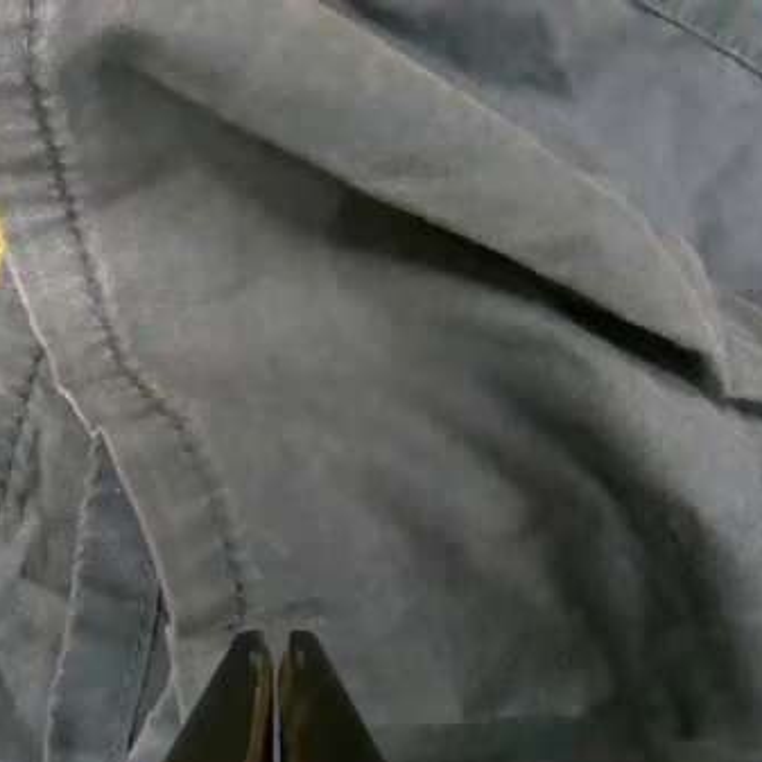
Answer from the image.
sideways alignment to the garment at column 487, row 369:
4.2 centimeters right
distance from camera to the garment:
14.8 centimeters
